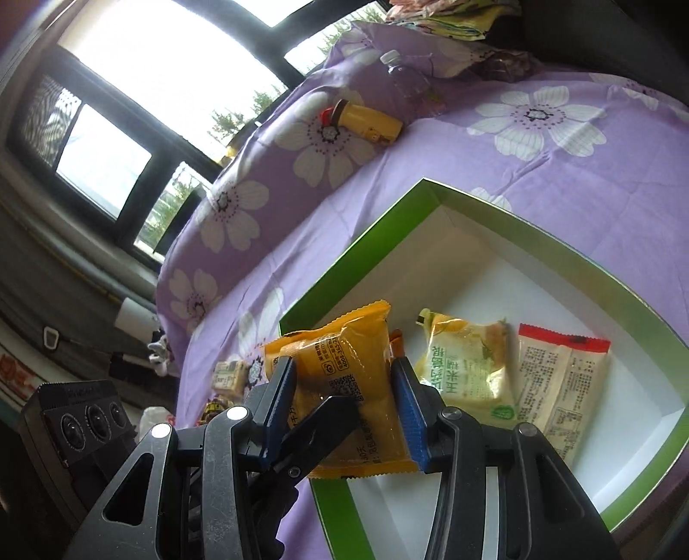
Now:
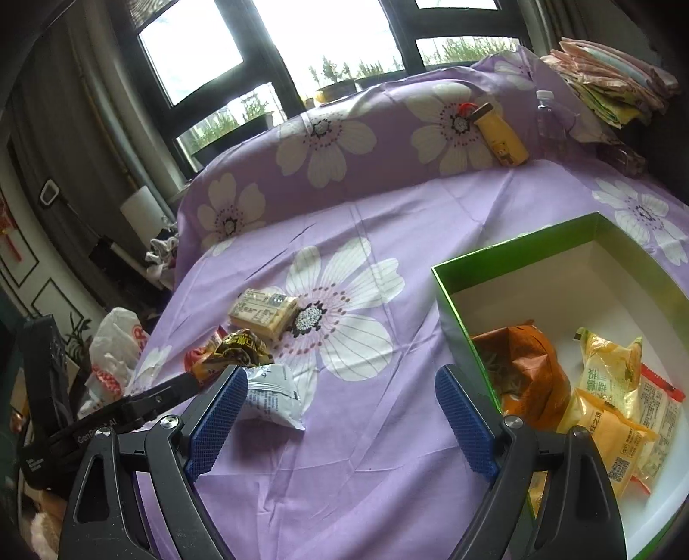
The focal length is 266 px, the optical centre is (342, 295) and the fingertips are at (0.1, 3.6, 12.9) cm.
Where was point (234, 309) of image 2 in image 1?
[213, 382]
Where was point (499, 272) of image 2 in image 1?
[344, 290]
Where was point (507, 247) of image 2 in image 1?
[340, 263]
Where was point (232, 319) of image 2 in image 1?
[214, 390]
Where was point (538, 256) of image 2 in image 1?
[382, 253]
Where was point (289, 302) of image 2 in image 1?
[239, 364]
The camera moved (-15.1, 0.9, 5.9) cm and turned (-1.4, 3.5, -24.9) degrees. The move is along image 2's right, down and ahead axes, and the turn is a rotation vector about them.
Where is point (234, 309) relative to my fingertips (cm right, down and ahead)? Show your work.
Match in image 1: (213, 382)
Lens distortion: too large to triangulate
Estimated depth ≈ 34.8 cm
Right of the camera ≈ -15.0 cm
Down from the camera ≈ 2.0 cm
From the fingertips = (right, down, depth) - fingertips = (-15.0, 2.0, 34.8) - (0.1, 3.6, 12.9) = (-15.1, -1.6, 21.9) cm
Between the fingers? no
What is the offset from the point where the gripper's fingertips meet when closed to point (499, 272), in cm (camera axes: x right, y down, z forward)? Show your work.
Match in image 1: (344, 290)
Lens distortion: too large to triangulate
Estimated depth ≈ 20.0 cm
Right of the camera ≈ 13.5 cm
Down from the camera ≈ -2.0 cm
From the fingertips = (right, down, depth) - fingertips = (13.5, -2.0, 20.0) - (0.1, 3.6, 12.9) = (13.4, -5.6, 7.1) cm
Between the fingers? no
